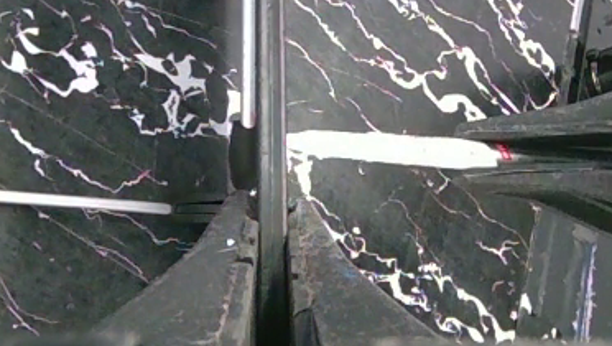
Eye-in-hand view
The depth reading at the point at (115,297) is 30.3 centimeters.
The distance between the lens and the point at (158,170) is 32.8 centimeters.
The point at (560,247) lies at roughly 52.3 centimeters from the camera.
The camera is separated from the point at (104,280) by 30.2 centimeters.
